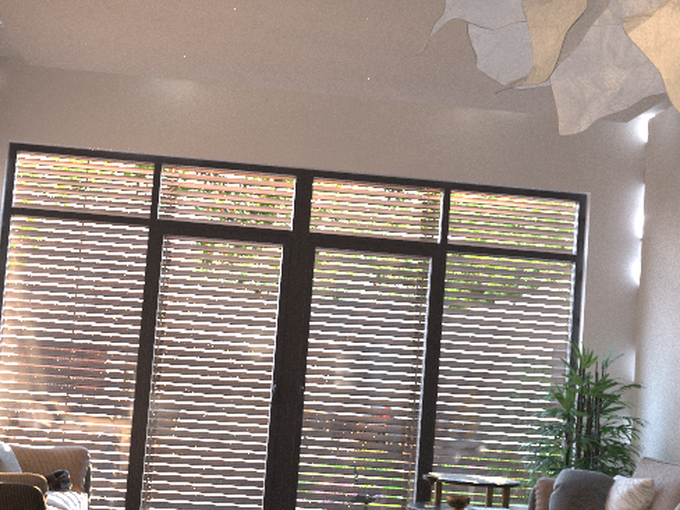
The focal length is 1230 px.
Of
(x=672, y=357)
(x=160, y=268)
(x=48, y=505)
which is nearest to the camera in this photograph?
(x=48, y=505)

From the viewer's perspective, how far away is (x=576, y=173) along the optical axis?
387 inches

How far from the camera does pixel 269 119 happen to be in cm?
962

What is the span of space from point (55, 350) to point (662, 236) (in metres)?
4.72

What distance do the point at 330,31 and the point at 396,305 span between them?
2.83m

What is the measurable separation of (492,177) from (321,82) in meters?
1.67

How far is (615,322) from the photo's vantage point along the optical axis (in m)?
9.75

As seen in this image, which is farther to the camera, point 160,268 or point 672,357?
point 160,268

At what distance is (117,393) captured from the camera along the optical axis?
9.49m

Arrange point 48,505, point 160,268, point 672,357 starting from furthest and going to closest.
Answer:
1. point 160,268
2. point 672,357
3. point 48,505

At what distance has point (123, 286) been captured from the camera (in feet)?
31.4

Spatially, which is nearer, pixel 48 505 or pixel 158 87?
pixel 48 505

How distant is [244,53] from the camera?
8328 millimetres

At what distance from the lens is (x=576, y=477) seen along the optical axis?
810 centimetres

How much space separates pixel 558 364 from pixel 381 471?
1.66m

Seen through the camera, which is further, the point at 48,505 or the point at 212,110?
the point at 212,110

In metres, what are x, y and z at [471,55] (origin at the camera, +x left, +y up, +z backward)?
(-0.85, 1.28, -7.92)

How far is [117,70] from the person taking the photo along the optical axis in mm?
9085

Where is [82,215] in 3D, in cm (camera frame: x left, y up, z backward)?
(198, 30, -953)

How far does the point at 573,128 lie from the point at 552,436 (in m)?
8.50

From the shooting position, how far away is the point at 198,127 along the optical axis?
956 centimetres

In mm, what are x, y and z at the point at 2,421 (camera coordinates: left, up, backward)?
(2564, -1265, -9386)

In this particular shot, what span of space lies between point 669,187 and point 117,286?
169 inches
